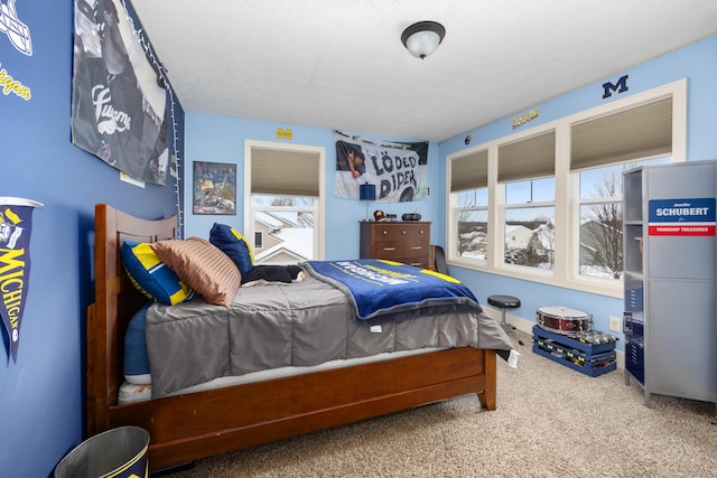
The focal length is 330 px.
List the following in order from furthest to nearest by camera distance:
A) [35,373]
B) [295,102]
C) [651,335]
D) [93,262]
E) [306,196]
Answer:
[306,196] > [295,102] > [651,335] > [93,262] > [35,373]

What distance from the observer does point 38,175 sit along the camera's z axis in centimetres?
105

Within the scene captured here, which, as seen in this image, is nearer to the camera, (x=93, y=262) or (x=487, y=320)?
(x=93, y=262)

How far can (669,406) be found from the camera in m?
2.08

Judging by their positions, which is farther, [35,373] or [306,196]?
[306,196]

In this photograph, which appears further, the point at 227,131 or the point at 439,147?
the point at 439,147

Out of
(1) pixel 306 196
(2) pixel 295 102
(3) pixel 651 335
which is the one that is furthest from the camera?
(1) pixel 306 196

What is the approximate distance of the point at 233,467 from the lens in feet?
5.09

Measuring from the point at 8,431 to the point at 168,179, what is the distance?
2410 millimetres

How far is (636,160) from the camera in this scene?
266 cm

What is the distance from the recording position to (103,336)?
1.29 m

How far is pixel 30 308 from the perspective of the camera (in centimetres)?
100

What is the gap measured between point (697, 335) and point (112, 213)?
3288mm

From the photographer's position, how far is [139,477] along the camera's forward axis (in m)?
1.13

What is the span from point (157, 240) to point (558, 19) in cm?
292

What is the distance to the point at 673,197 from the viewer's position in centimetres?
205

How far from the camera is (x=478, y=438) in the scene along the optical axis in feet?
5.78

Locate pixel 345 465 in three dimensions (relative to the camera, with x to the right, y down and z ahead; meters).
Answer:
(-0.06, 1.09, 1.56)

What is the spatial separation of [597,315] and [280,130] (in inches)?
153

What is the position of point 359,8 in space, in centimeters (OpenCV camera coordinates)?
(0, -137, 194)

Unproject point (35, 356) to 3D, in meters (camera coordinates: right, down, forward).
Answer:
(-1.01, 0.37, 1.02)

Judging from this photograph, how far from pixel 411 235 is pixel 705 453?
3062 mm

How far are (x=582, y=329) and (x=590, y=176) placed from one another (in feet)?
4.74
